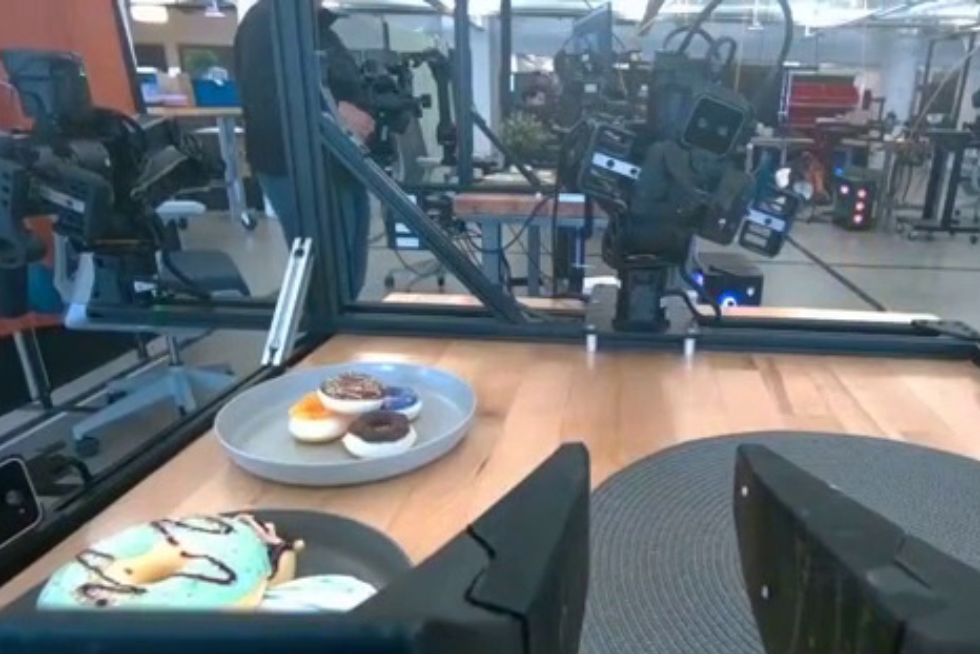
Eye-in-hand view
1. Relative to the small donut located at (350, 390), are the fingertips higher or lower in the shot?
lower
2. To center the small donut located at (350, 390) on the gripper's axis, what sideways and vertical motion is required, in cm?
19.1 to the left; 13.5 down
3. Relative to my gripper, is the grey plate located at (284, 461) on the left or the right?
left
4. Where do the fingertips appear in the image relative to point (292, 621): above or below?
above
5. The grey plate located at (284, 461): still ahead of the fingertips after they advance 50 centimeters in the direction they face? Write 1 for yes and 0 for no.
0
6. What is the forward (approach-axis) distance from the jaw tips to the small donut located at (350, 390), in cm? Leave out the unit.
38.4
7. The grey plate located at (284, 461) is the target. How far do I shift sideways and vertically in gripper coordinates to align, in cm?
22.6 to the left; 17.0 down
